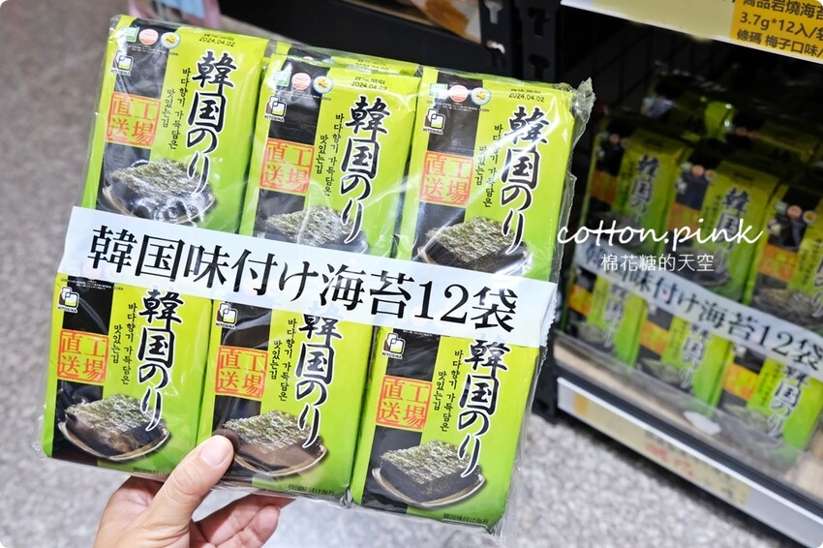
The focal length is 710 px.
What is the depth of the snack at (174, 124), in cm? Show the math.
Edges: (189, 27), (158, 221)
Physical size ≈ 10.5 cm
Apparent size = sqrt((189 - 158)^2 + (221 - 27)^2) = 196 px
Distance = focal length * physical size / apparent size = 710 * 10.5 / 196 = 38.0 cm
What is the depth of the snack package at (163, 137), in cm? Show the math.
Edges: (191, 26), (159, 221)
Physical size ≈ 10.5 cm
Apparent size = sqrt((191 - 159)^2 + (221 - 26)^2) = 198 px
Distance = focal length * physical size / apparent size = 710 * 10.5 / 198 = 37.7 cm
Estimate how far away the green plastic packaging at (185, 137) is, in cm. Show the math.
Edges: (187, 25), (155, 220)
Physical size ≈ 10.5 cm
Apparent size = sqrt((187 - 155)^2 + (220 - 25)^2) = 198 px
Distance = focal length * physical size / apparent size = 710 * 10.5 / 198 = 37.7 cm
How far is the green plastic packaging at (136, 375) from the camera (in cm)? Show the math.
Edges: (135, 287), (112, 469)
Physical size ≈ 9.9 cm
Apparent size = sqrt((135 - 112)^2 + (469 - 287)^2) = 183 px
Distance = focal length * physical size / apparent size = 710 * 9.9 / 183 = 38.4 cm
